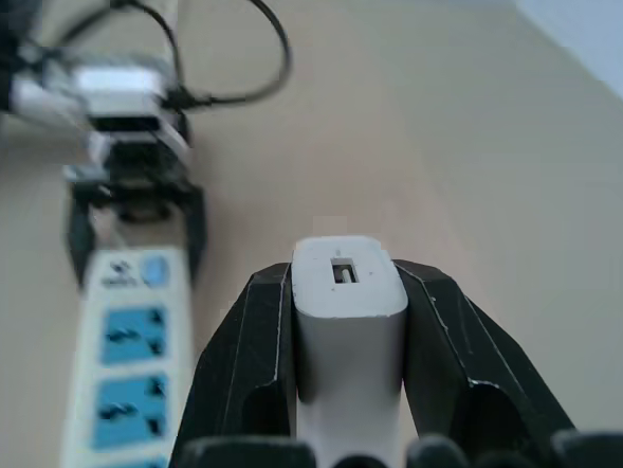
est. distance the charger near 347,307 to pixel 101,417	7.3 in
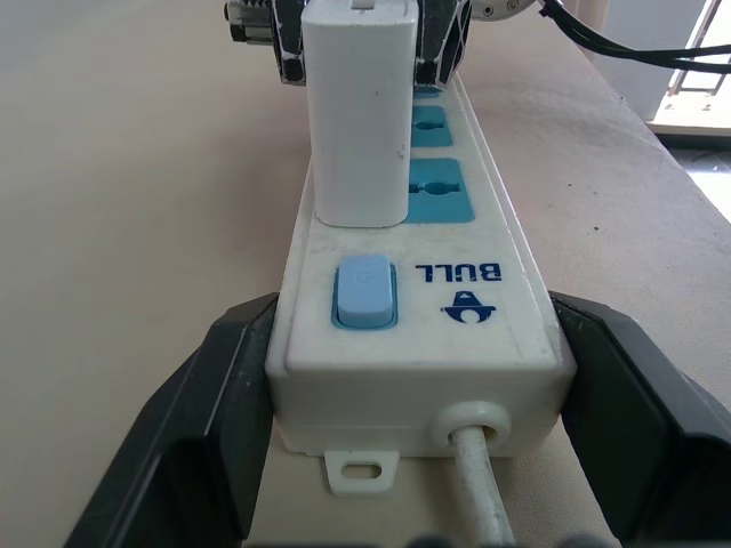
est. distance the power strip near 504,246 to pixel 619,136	6.6 in
